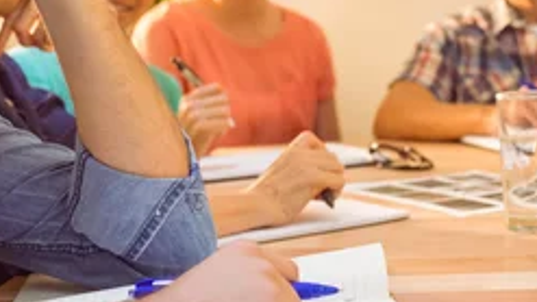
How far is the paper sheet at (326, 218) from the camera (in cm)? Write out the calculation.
Edge pixels: (221, 240), (404, 210)
Physical size ≈ 23.9 cm
Apparent size = sqrt((404 - 221)^2 + (240 - 210)^2) = 185 px
Focal length ≈ 1030 px
Distance = focal length * physical size / apparent size = 1030 * 23.9 / 185 = 133.1 cm
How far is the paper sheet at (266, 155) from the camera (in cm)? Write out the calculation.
Edge pixels: (199, 167), (368, 150)
Physical size ≈ 31.6 cm
Apparent size = sqrt((368 - 199)^2 + (167 - 150)^2) = 170 px
Distance = focal length * physical size / apparent size = 1030 * 31.6 / 170 = 191.5 cm
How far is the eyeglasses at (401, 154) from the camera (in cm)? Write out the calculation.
Edge pixels: (369, 152), (432, 162)
Physical size ≈ 11.6 cm
Apparent size = sqrt((432 - 369)^2 + (162 - 152)^2) = 64 px
Distance = focal length * physical size / apparent size = 1030 * 11.6 / 64 = 186.7 cm
